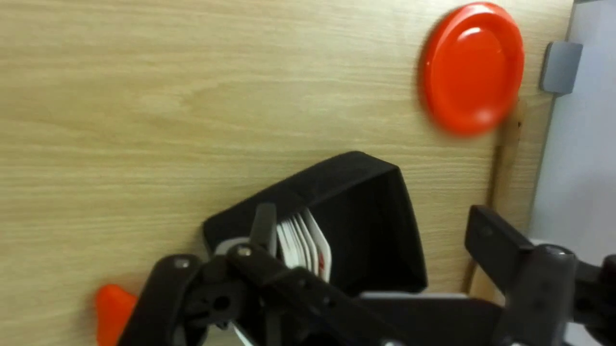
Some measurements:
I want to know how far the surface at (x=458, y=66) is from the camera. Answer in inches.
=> Approximately 14.6 in.
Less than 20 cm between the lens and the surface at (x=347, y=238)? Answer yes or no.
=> No.
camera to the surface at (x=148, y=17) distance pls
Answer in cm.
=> Approximately 25.3 cm.
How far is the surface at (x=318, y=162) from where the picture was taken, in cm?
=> Approximately 33.6 cm.
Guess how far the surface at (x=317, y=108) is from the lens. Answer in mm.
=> Approximately 321 mm.
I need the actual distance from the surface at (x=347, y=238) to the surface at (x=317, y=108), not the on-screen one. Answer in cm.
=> Approximately 13.7 cm.
